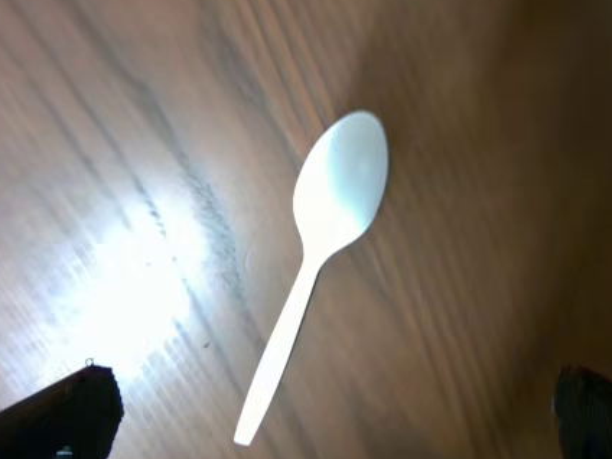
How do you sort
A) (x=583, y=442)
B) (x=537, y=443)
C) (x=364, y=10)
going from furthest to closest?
1. (x=537, y=443)
2. (x=364, y=10)
3. (x=583, y=442)

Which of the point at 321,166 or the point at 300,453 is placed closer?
the point at 321,166

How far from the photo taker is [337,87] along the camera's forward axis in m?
0.20

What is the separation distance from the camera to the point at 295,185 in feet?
0.70

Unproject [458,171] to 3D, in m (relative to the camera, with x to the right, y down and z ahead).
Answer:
(0.069, -0.027, 0.210)

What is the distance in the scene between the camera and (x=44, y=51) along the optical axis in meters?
0.20

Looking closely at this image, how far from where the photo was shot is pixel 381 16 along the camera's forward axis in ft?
0.65

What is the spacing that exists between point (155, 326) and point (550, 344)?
194mm

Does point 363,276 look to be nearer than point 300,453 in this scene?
Yes

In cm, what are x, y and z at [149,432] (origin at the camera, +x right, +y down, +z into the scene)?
(-7.9, 10.2, 24.0)

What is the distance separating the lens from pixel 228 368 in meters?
0.23

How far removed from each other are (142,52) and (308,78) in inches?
2.79

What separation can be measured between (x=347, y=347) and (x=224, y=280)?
68 millimetres

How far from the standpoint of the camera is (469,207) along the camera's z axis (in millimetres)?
213

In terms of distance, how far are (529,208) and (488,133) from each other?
0.04 m

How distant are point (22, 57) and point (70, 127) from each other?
1.33 inches

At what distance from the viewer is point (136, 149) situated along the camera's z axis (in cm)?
21.0

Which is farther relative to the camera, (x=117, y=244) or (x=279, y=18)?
(x=117, y=244)

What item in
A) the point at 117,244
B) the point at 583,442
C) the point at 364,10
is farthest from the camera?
the point at 117,244

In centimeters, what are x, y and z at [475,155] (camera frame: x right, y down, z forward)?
(7.7, -3.4, 20.8)

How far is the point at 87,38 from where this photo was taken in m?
0.20

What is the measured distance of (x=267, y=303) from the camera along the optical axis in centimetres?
22.4

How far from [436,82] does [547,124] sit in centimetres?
5.5
